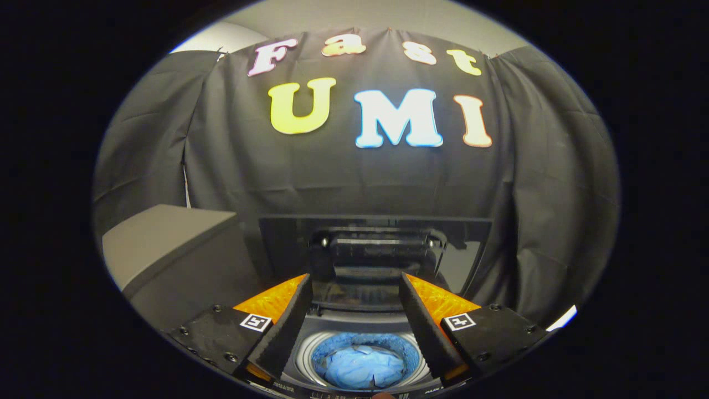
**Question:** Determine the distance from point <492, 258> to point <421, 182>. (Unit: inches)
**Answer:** Point <421, 182> lies at a distance from point <492, 258> of about 26.6 inches.

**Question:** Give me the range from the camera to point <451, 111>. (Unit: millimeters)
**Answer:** The z-distance from the camera to point <451, 111> is 614 millimeters.

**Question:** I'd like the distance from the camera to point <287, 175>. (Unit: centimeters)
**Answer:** Looking through the camera, point <287, 175> is about 73.8 centimeters away.

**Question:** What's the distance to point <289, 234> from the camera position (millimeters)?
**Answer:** Point <289, 234> is at a depth of 248 millimeters.

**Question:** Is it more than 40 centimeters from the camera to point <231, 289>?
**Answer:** No

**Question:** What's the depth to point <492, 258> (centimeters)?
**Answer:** In this image, the depth of point <492, 258> is roughly 78.5 centimeters.

